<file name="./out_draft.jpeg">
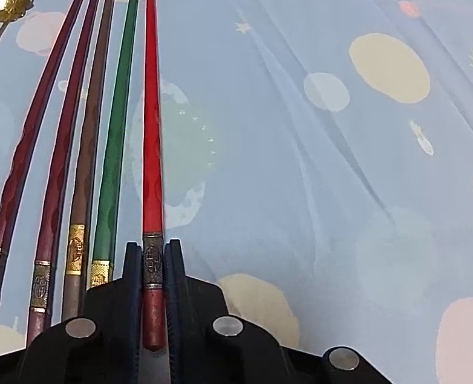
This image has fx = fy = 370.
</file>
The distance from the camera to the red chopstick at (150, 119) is 161 mm.
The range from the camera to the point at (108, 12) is 192 mm.
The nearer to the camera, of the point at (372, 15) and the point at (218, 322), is the point at (218, 322).
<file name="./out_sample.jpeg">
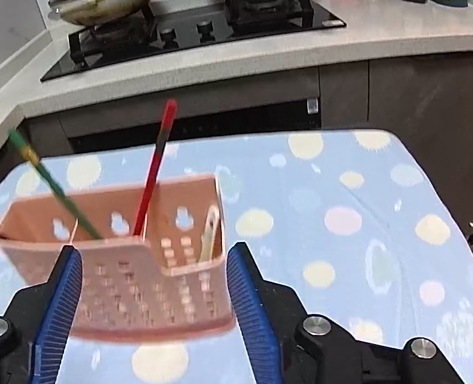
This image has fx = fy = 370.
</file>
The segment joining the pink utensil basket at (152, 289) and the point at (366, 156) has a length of 372 mm.
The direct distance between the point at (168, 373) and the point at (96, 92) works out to 621 mm.
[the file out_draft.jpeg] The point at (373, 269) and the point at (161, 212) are 88 mm apart.
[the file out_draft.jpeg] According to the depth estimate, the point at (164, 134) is 160 mm from the camera.
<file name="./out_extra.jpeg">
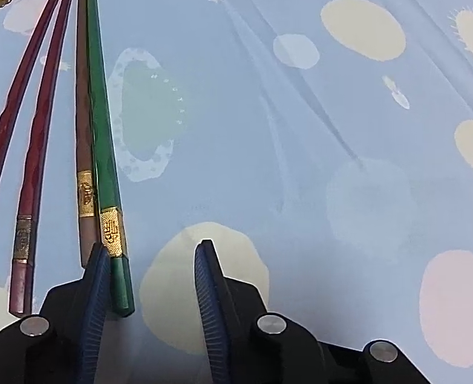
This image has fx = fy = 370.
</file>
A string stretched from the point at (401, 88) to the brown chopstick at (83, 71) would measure 162 mm.
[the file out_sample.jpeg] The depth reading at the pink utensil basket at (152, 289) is 290 mm.
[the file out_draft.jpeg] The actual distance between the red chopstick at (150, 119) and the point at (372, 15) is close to 160 mm.
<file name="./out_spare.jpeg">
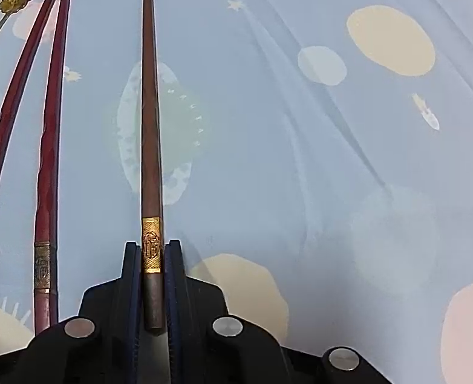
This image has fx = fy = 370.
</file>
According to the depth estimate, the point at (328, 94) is 161 mm from the camera.
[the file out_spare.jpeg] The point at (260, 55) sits 169 mm from the camera.
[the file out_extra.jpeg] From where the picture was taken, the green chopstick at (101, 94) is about 161 mm away.
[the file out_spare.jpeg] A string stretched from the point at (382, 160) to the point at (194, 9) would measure 122 mm.
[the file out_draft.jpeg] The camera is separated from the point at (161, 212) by 143 mm.
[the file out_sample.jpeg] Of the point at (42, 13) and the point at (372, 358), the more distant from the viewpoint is the point at (42, 13).
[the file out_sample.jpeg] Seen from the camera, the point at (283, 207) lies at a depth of 473 mm.
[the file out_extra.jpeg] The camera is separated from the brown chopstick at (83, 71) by 167 mm.
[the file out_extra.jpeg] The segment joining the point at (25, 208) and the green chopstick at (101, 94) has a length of 63 mm.
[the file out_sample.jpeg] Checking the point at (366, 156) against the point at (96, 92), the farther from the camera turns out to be the point at (96, 92).
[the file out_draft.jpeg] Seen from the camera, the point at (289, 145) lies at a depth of 163 mm.
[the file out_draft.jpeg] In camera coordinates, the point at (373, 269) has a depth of 142 mm.
